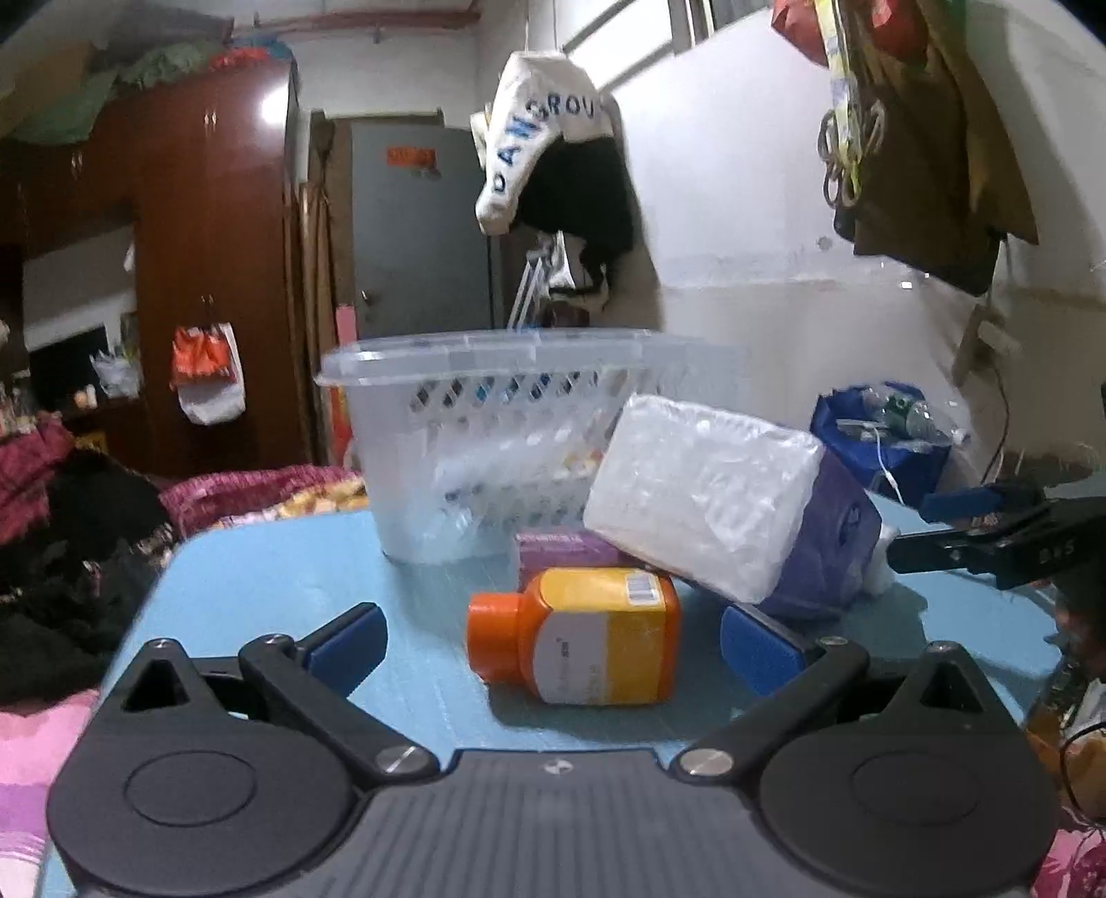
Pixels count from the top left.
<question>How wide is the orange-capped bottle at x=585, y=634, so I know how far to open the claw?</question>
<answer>I'd say 5.4 centimeters.</answer>
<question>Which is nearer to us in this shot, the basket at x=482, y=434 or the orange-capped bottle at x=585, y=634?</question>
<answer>Pretty sure it's the orange-capped bottle.</answer>
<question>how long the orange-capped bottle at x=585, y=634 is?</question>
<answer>Roughly 8.1 centimeters at its longest.</answer>
